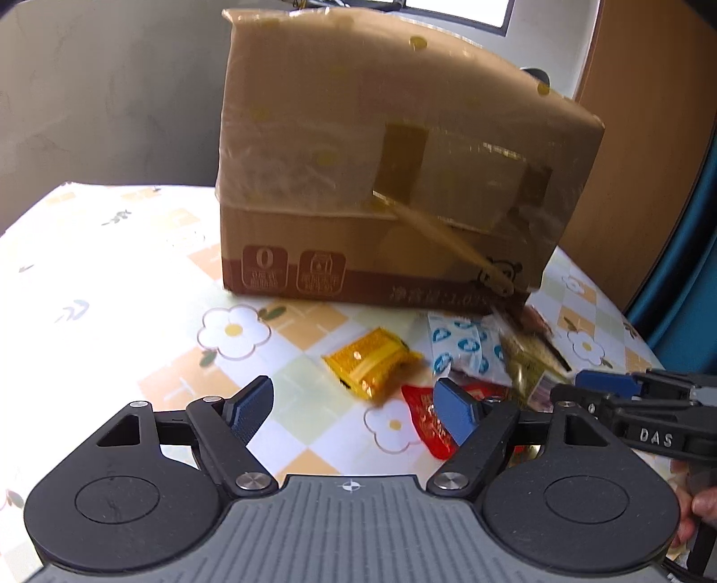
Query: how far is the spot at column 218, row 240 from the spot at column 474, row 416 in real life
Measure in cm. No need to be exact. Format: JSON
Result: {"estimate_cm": 31}
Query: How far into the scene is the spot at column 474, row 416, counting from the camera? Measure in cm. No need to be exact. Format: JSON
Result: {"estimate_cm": 10}
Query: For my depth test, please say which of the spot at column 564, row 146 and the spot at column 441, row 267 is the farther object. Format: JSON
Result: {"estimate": "spot at column 441, row 267"}
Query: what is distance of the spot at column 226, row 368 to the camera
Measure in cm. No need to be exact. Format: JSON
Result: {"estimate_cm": 22}
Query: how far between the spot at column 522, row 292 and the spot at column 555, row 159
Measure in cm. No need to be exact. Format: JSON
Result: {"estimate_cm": 14}
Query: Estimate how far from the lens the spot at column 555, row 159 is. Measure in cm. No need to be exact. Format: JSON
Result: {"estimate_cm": 21}
